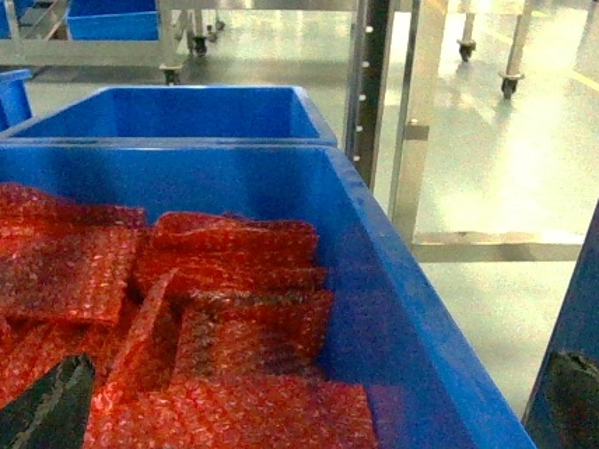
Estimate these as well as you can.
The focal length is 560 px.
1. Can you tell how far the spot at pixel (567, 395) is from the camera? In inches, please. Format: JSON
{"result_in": 3.8}
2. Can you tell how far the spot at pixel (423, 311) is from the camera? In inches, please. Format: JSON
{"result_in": 9.0}
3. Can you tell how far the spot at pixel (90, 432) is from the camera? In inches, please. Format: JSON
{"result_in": 10.0}
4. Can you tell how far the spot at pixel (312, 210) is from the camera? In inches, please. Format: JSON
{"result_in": 20.6}
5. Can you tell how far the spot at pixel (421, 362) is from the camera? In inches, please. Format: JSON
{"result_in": 8.2}
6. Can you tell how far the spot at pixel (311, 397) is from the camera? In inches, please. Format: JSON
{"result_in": 10.8}
